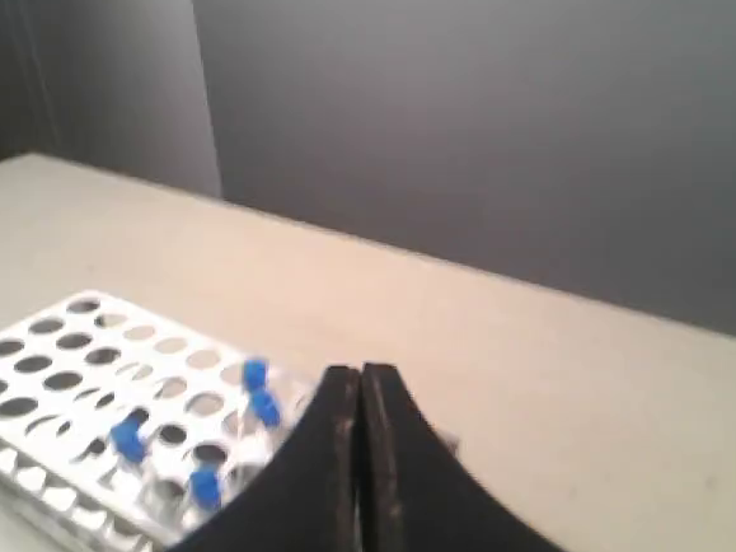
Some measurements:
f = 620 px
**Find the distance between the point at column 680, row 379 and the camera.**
46.9 cm

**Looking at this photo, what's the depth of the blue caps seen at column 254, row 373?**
28.4 cm

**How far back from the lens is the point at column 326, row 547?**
6.4 cm

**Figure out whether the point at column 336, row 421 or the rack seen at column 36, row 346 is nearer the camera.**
the point at column 336, row 421

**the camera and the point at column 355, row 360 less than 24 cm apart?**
no

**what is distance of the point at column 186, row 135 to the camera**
126.9 cm

